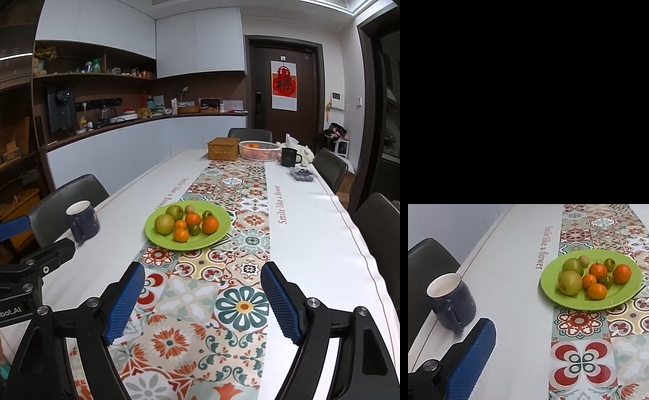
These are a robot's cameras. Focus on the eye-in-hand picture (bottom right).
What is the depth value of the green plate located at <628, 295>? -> I'd say 38.4 cm.
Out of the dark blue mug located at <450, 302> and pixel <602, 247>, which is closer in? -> Closer: the dark blue mug located at <450, 302>
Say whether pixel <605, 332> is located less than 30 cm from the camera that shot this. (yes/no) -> No
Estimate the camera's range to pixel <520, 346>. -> Depth: 37.9 cm.
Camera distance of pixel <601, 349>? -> I'd say 33.4 cm.
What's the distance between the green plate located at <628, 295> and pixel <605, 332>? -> Roughly 9.0 cm in a straight line.
